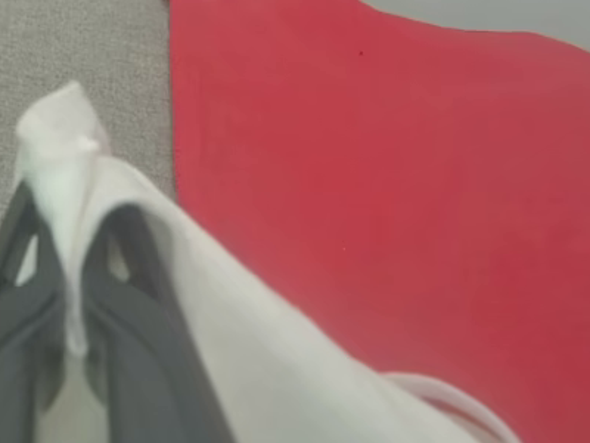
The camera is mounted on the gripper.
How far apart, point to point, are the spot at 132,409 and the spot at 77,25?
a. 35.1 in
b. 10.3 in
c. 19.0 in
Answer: b
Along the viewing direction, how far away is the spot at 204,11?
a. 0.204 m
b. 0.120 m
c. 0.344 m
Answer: c
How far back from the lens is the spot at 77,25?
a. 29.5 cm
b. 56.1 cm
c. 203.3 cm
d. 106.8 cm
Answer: a
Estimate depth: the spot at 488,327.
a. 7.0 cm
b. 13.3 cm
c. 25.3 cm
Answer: c
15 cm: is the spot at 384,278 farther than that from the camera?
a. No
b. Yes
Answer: b
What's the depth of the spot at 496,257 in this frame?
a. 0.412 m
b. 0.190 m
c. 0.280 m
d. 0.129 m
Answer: c
